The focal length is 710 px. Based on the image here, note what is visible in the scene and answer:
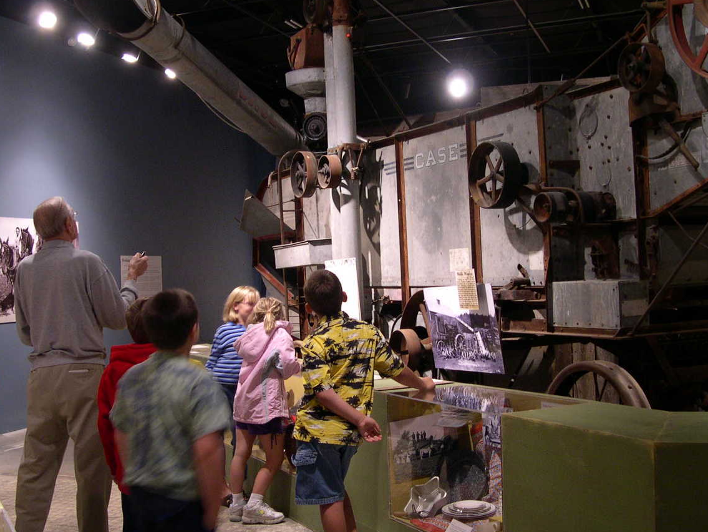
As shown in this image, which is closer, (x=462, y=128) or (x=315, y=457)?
(x=315, y=457)

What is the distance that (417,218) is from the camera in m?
6.93

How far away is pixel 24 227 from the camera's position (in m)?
8.04

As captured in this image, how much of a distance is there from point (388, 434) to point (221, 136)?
27.0ft

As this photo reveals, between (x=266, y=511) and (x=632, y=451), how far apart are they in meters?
2.95

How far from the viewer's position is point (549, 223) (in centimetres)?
510

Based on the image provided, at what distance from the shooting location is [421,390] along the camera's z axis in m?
3.81

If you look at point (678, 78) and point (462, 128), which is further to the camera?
point (462, 128)

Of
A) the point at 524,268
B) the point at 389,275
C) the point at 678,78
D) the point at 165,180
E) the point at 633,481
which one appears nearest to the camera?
the point at 633,481

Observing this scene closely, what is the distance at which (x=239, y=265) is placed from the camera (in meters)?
11.5

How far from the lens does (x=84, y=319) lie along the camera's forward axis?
3693 millimetres

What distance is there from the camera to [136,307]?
362cm

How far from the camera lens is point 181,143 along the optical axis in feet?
34.3

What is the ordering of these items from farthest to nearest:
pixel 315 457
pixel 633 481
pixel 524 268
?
1. pixel 524 268
2. pixel 315 457
3. pixel 633 481

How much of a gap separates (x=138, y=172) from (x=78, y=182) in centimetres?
101

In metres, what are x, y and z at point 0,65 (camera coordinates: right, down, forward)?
(-3.93, -2.23, 7.98)

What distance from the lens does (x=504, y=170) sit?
17.5 ft

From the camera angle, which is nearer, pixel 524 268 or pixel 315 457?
pixel 315 457

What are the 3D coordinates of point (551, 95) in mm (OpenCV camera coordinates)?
(1465, -1267, 5273)

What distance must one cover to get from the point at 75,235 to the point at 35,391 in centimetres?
84

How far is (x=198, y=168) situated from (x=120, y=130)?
1.54 metres

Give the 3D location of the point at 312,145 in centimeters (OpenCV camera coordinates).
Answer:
(-52, -151, 890)

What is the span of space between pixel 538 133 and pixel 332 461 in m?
3.09
